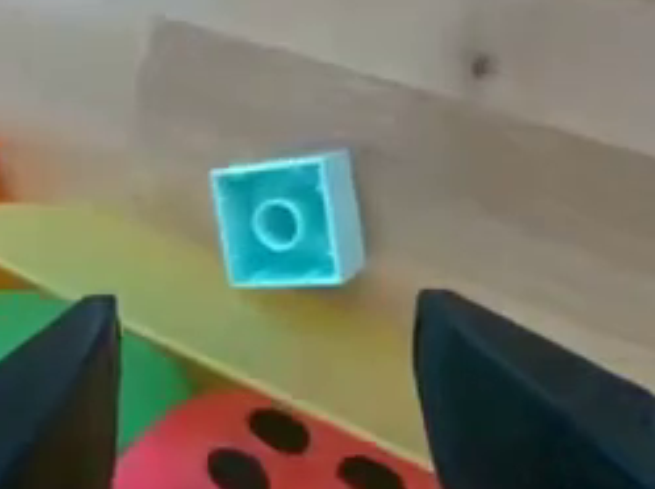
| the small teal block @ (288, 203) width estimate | 35 millimetres |
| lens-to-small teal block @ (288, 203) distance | 217 millimetres |
